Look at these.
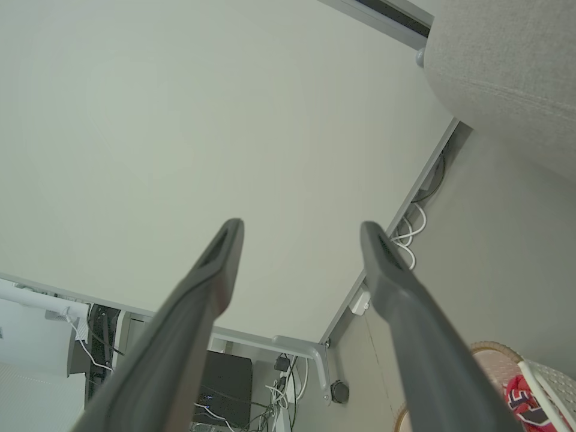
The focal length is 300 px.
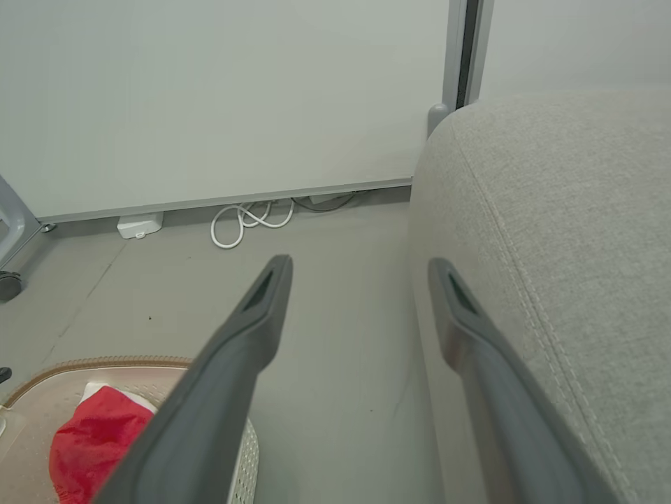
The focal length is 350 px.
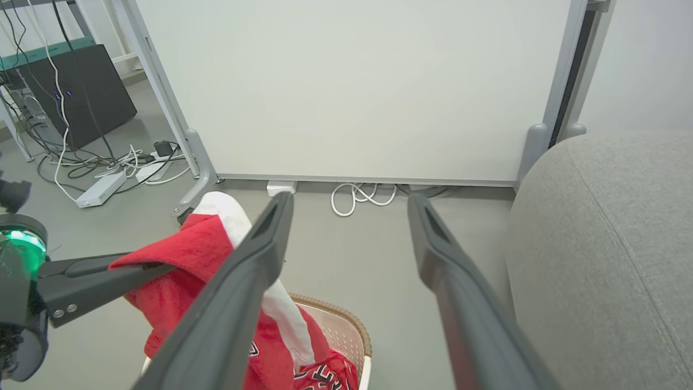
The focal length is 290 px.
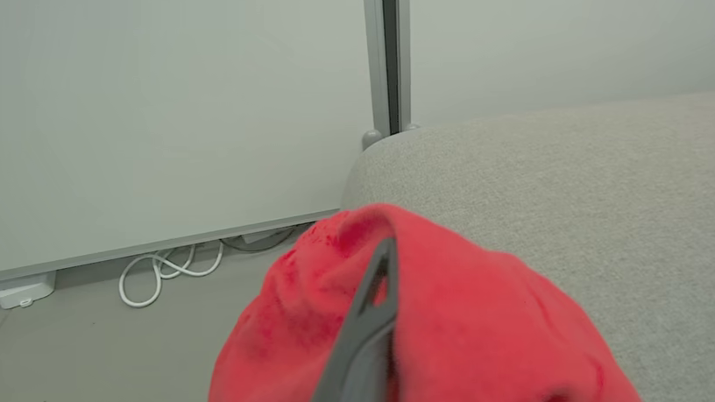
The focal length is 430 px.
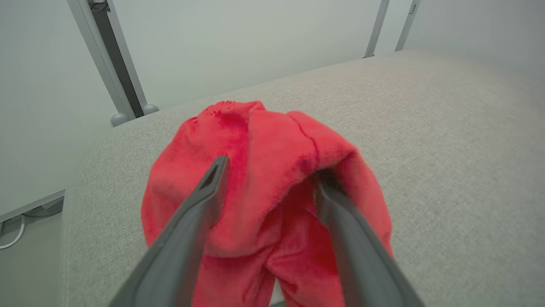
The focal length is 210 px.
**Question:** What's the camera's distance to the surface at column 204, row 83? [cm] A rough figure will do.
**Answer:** 63cm

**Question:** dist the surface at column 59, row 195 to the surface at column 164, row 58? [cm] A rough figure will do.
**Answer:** 47cm

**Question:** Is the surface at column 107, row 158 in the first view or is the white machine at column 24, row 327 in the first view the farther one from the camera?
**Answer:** the white machine at column 24, row 327 in the first view

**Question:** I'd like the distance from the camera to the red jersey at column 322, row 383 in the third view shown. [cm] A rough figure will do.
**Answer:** 40cm

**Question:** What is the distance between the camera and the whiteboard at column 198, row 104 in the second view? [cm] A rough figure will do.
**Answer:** 66cm

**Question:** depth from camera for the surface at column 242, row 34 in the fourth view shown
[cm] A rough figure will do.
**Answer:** 71cm

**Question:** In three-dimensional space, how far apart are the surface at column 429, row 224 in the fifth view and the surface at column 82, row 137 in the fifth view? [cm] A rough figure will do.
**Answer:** 70cm

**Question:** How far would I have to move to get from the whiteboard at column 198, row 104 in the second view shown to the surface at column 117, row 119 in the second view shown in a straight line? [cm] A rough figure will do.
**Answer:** 16cm

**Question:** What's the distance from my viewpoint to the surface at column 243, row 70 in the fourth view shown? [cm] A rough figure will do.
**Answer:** 74cm

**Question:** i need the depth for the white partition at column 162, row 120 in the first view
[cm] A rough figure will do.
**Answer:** 68cm

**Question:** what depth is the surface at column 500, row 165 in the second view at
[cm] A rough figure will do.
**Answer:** 28cm

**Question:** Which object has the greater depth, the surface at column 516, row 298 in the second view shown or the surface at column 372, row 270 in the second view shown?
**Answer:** the surface at column 372, row 270 in the second view shown

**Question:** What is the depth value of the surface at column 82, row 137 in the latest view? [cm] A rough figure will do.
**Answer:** 51cm

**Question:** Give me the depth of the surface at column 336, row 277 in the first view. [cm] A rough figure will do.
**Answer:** 92cm

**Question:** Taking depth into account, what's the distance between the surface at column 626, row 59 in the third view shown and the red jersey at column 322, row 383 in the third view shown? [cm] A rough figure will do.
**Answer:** 80cm

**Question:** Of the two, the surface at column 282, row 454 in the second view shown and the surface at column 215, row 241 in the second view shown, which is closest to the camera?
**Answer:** the surface at column 282, row 454 in the second view shown

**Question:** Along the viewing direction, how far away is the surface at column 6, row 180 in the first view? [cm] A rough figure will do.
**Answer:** 74cm

